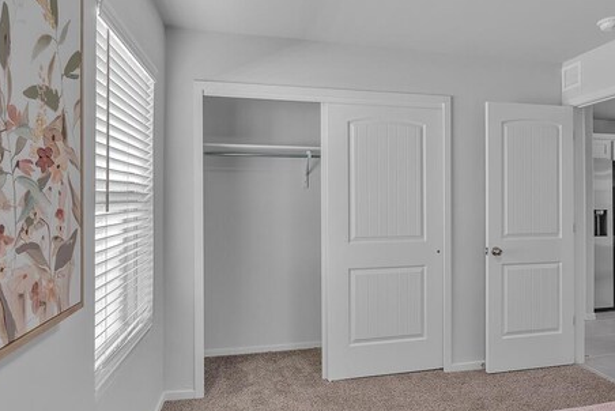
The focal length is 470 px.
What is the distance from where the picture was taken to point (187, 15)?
3.09 metres

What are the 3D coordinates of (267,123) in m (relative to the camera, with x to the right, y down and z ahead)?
(-0.34, -0.73, 4.26)

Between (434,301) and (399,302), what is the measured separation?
0.29 metres

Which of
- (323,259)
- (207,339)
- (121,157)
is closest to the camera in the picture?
(121,157)

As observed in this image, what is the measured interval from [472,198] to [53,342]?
10.1 ft

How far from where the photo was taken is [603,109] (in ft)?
18.7

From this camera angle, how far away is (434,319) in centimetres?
366

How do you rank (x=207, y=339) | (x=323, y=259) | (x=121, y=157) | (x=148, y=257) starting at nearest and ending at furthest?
(x=121, y=157) → (x=148, y=257) → (x=323, y=259) → (x=207, y=339)

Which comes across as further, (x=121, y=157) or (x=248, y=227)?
(x=248, y=227)

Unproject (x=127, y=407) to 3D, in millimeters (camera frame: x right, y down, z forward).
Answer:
(-836, 949, 2334)

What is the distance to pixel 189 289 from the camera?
3341 millimetres

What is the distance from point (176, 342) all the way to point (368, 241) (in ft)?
4.98

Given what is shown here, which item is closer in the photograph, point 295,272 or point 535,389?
point 535,389

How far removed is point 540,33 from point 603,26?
390 millimetres

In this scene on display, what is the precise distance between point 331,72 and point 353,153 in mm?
621

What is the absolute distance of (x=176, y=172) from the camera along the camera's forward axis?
130 inches

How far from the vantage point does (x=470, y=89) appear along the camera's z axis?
12.2 ft

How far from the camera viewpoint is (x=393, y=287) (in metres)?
3.62

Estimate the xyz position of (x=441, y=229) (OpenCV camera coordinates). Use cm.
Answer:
(107, 19, 366)

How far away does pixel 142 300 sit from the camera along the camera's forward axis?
271 centimetres

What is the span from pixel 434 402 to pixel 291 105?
8.90 ft

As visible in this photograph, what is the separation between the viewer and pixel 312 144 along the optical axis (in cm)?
435

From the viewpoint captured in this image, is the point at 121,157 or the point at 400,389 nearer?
the point at 121,157
